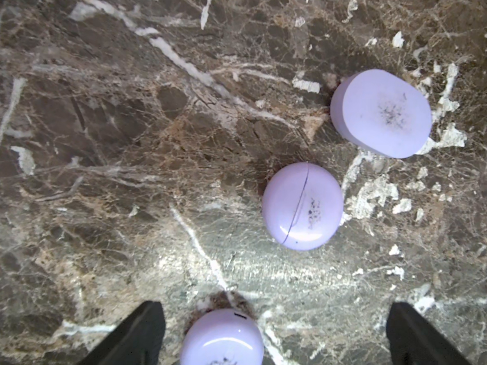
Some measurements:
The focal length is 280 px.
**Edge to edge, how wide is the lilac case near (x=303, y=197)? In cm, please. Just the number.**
4.8

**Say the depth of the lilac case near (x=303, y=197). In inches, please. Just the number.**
6.2

